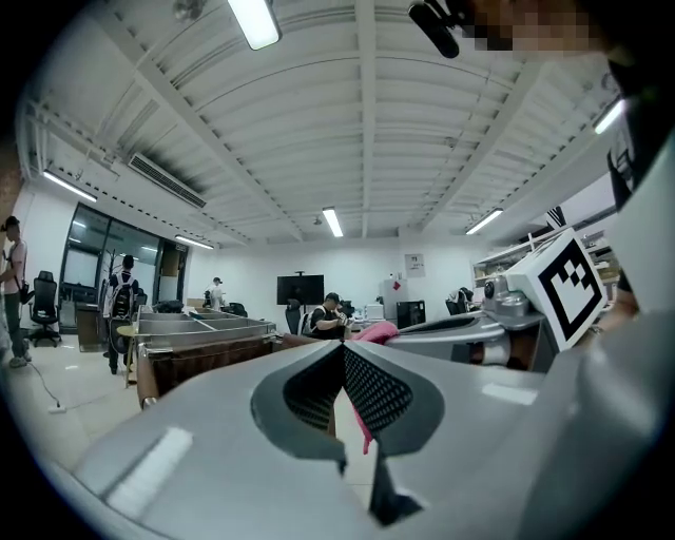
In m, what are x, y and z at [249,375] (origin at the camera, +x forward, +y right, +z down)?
(0.060, -0.044, 0.058)

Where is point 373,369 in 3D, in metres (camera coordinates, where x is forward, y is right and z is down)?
(0.074, 0.018, 0.062)

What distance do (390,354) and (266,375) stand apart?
0.07m

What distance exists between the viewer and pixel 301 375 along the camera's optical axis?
68 millimetres

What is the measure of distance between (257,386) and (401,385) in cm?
6.4

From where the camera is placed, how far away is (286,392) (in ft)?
0.18

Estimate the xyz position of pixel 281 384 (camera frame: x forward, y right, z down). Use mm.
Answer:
(57, -26, 57)

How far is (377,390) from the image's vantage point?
69 millimetres

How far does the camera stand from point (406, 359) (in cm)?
7.6

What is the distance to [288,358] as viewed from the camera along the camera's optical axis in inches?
3.14

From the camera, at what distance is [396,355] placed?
0.08 m

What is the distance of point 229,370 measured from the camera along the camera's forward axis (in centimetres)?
6.1

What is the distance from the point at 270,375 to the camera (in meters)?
0.06

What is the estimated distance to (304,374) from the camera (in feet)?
0.23
